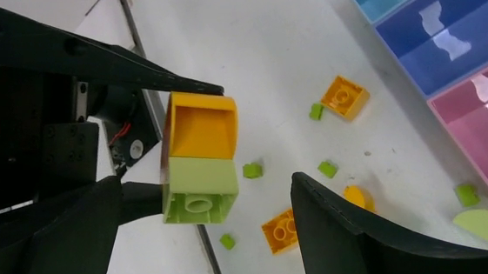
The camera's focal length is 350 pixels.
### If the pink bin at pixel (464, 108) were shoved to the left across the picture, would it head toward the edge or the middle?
the middle

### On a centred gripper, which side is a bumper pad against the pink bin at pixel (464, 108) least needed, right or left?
left

